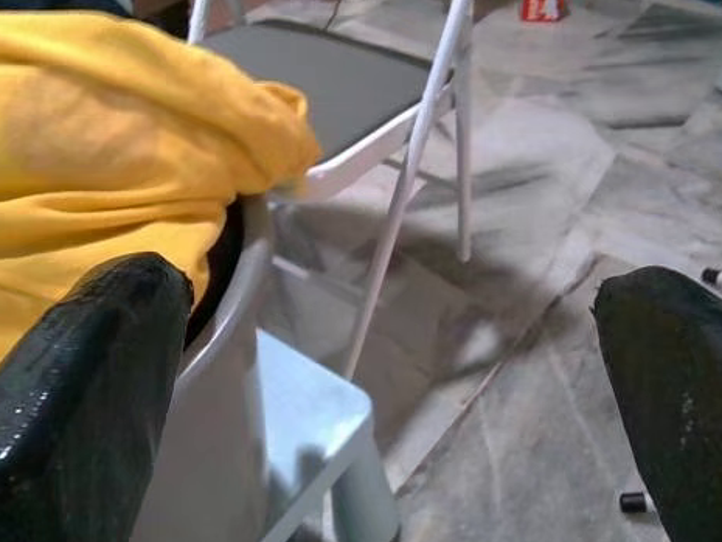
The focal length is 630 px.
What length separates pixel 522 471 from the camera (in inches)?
34.14

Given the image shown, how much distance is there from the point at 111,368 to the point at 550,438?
36.00 inches

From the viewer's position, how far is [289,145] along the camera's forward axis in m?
0.354

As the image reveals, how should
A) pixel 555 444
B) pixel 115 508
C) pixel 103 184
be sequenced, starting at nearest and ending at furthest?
pixel 115 508
pixel 103 184
pixel 555 444

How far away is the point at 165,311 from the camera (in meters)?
0.091

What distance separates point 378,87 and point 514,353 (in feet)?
1.548

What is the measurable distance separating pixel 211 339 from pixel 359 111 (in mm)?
570

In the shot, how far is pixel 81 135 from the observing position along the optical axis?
274 millimetres

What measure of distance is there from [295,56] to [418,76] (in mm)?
182

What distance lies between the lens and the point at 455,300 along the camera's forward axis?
1101 mm

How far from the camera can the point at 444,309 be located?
108.5 cm

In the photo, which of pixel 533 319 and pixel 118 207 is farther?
pixel 533 319

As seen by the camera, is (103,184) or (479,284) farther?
(479,284)

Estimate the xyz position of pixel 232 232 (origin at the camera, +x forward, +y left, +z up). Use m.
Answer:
(0.339, 0.069, 0.020)

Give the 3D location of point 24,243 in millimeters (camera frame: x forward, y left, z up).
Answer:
(253, 135, 11)

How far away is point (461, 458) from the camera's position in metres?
0.882

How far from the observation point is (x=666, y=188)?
133.8 centimetres

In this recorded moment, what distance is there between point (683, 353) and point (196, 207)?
26.3 centimetres

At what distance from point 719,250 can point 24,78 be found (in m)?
1.243

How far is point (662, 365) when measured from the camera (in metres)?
0.082

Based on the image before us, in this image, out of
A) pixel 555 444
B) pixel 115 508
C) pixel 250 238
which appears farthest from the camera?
pixel 555 444

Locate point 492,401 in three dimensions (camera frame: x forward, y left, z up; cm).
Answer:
(95.0, -19.9, -19.8)

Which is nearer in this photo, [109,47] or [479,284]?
[109,47]
